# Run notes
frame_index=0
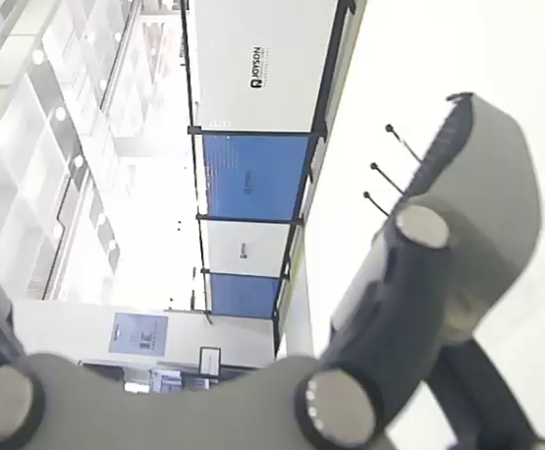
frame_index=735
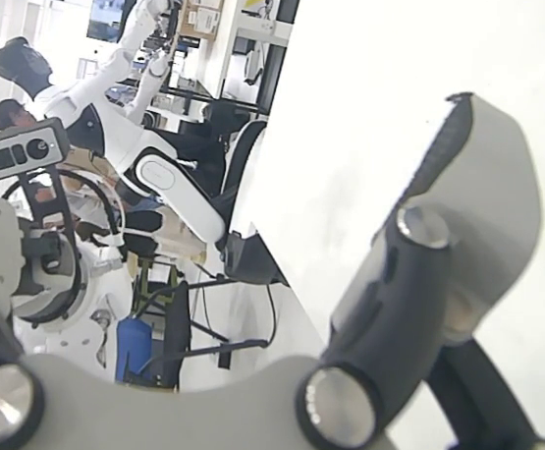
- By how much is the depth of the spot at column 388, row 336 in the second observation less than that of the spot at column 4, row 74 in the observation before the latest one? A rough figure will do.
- 3.4m
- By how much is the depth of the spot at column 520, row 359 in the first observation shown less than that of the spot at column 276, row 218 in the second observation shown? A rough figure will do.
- 0.3m
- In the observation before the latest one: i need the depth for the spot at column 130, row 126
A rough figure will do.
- about 5.5m
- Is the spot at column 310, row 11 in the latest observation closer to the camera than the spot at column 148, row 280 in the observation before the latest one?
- yes
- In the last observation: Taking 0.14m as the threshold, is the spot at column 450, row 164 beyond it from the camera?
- no
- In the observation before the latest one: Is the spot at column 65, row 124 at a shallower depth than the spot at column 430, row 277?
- no
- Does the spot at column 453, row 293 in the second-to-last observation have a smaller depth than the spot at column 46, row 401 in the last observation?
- no
